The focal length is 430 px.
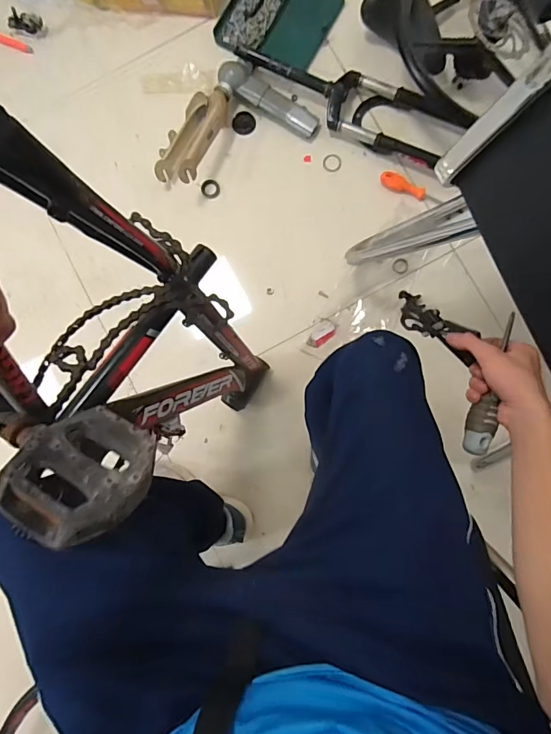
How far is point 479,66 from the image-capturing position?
3.105 feet

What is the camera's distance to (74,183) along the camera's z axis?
0.267 metres

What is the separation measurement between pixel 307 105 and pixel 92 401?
2.973 feet

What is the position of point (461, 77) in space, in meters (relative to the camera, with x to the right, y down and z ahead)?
(0.427, -0.668, 1.005)

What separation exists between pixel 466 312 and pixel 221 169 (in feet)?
2.195

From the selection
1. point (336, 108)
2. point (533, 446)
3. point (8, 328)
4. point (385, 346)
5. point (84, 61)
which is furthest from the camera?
point (84, 61)

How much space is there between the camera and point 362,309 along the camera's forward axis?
99.2cm

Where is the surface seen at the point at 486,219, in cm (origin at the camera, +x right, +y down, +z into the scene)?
(26.7, -18.7, 55.1)

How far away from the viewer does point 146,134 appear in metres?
1.067

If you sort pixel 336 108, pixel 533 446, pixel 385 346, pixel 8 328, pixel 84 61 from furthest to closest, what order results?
pixel 84 61
pixel 336 108
pixel 385 346
pixel 533 446
pixel 8 328

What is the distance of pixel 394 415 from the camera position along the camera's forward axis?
471mm

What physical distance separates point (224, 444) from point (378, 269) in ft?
1.750

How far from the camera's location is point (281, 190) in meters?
1.032

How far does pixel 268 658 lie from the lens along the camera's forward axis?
1.460 feet

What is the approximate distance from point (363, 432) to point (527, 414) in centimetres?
16.2

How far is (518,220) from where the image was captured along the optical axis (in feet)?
1.702

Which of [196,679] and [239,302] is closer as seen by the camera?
[196,679]

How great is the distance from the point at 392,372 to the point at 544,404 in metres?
0.147

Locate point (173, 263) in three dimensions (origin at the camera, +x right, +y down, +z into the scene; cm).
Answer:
(-9.8, -9.9, 41.5)

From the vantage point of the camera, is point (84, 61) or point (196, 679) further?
point (84, 61)

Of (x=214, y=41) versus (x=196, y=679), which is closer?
(x=196, y=679)

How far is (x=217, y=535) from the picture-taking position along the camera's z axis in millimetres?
823

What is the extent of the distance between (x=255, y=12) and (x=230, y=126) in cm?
28.3
